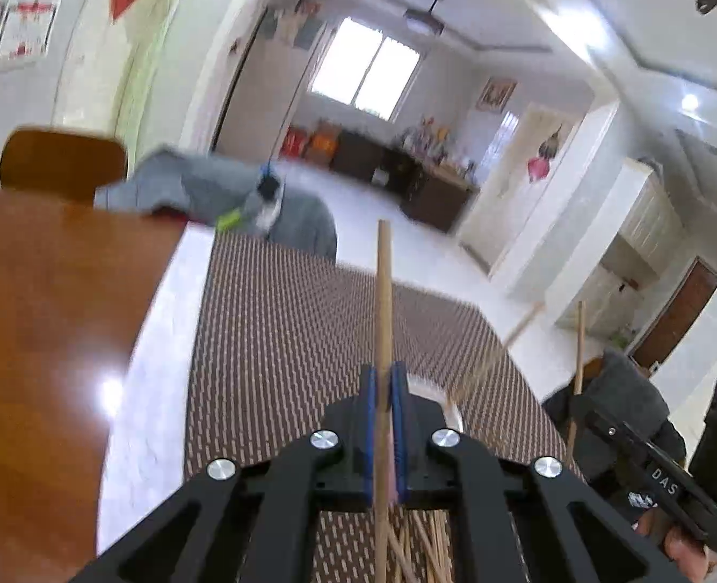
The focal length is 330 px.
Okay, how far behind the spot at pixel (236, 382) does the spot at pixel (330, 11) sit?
2961 mm
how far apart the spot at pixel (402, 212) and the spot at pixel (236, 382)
3949 mm
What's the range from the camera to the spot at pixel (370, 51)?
3819 mm
